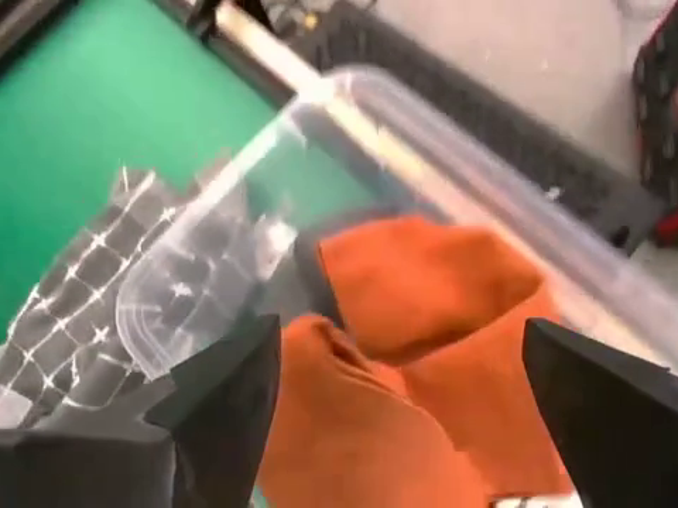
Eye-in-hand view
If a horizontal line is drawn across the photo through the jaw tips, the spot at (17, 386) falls below it.
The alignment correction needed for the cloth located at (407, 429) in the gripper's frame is 1.0 centimeters right and 8.0 centimeters down.
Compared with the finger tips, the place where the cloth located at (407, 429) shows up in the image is lower.
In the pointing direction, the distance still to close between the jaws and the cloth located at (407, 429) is 5.8 centimeters.
